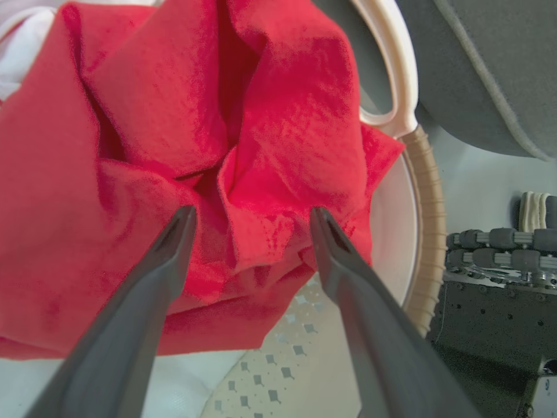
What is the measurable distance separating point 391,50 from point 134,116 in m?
0.103

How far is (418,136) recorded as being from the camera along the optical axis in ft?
0.442

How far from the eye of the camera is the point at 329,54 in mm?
95

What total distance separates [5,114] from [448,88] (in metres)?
0.356

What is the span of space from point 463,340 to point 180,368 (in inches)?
10.85

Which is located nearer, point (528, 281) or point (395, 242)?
point (395, 242)

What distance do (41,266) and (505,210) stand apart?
64.0cm

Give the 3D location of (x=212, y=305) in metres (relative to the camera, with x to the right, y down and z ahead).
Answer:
(-0.030, 0.044, 0.128)

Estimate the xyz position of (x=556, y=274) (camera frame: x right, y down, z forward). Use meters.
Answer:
(0.248, 0.058, 0.270)

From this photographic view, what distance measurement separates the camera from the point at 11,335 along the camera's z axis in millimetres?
86

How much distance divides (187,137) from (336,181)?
6.1 centimetres

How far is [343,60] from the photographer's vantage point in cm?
9.6

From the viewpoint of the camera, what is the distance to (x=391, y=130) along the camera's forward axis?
13.8 cm

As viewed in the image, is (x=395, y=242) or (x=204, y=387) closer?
(x=395, y=242)

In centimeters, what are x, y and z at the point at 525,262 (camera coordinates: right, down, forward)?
(22.3, 4.8, 27.3)

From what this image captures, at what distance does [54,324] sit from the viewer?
93mm

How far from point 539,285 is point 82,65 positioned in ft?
1.278

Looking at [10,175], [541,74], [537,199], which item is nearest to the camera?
[10,175]

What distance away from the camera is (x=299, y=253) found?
0.399 feet

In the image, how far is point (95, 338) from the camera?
56 mm

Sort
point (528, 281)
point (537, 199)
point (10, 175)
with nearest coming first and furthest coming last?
point (10, 175)
point (528, 281)
point (537, 199)

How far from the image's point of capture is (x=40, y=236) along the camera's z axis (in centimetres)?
8.7

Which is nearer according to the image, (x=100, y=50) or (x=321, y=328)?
(x=100, y=50)
